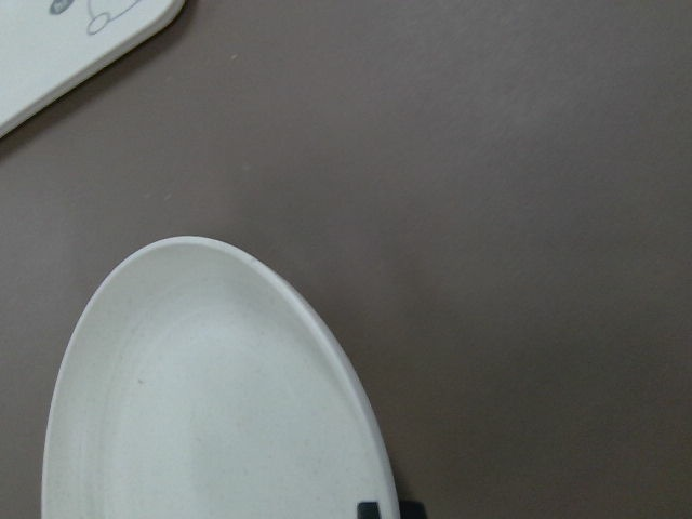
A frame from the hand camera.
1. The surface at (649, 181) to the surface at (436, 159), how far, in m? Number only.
0.083
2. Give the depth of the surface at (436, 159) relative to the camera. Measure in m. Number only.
0.222
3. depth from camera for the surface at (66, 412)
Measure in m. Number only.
0.243
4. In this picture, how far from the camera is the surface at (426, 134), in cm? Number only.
22.6
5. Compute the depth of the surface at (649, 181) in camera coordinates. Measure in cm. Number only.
18.9
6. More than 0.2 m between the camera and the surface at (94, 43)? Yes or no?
Yes
